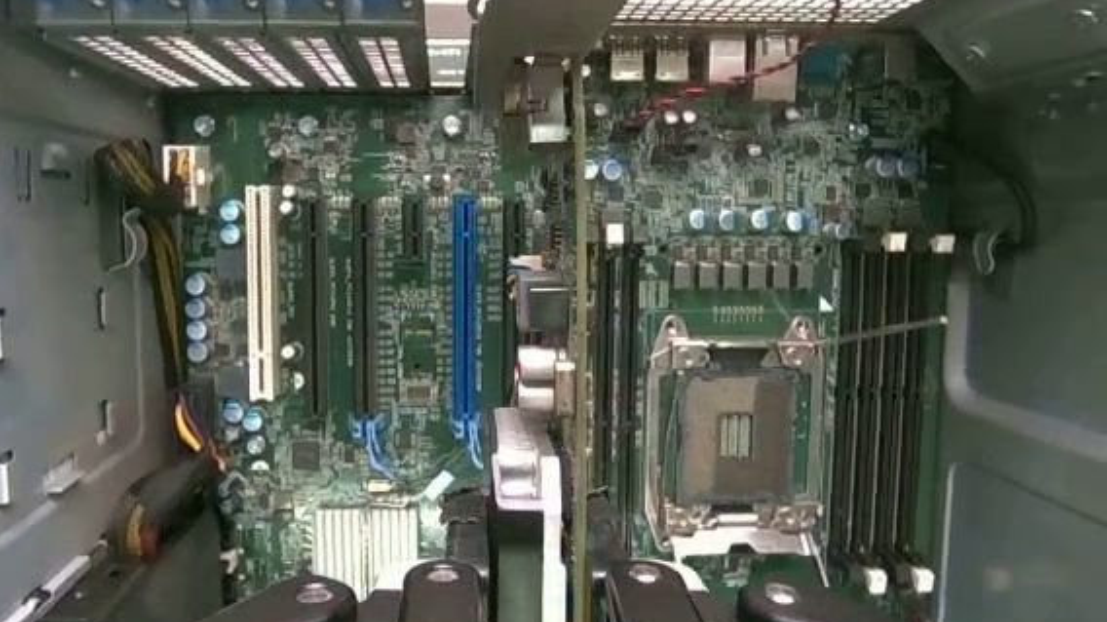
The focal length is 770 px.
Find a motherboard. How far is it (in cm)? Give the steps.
Location: (381, 299)
Edge pixels: (188, 318), (928, 318)
Size in the image = 928 - 188 = 740 px
True size ~ 31.0 cm
Depth = focal length * true size / size in the image = 770 * 31.0 / 740 = 32.3 cm
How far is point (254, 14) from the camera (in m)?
0.203
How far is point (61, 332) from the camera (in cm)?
23.1
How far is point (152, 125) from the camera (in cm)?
29.7
